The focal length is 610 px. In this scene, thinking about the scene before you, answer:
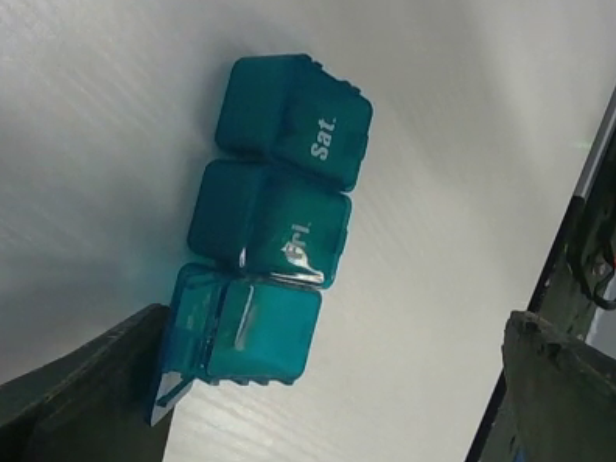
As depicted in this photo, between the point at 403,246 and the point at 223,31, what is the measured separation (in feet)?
0.39

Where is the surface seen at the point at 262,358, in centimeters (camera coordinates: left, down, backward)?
(1.1, 3.2, -15.2)

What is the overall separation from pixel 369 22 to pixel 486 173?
116 millimetres

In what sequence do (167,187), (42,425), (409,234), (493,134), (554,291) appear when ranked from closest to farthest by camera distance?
(42,425)
(167,187)
(409,234)
(493,134)
(554,291)

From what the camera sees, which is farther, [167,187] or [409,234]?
[409,234]

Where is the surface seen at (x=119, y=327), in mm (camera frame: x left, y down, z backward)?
(38, 20, -127)

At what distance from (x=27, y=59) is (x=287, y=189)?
6.5cm

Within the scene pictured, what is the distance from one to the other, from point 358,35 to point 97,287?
11.8cm

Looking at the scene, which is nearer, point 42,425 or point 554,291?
point 42,425

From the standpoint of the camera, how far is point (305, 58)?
0.16 metres

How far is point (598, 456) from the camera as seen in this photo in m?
0.09

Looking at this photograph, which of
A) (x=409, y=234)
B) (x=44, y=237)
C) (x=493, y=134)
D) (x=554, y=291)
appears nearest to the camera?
(x=44, y=237)

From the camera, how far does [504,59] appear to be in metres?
0.29

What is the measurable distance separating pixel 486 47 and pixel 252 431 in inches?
7.56

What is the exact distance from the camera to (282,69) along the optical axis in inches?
6.06

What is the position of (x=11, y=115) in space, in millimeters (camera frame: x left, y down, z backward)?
(60, -23, -130)

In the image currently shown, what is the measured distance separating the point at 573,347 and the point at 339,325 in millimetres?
124

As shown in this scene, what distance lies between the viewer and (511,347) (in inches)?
5.41

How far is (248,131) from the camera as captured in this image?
15.6 cm

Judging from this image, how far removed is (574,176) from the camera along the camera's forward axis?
0.39m

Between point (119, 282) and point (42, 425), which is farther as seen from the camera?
point (119, 282)

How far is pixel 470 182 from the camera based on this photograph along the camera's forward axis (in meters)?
0.28

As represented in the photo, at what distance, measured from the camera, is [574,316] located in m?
0.43
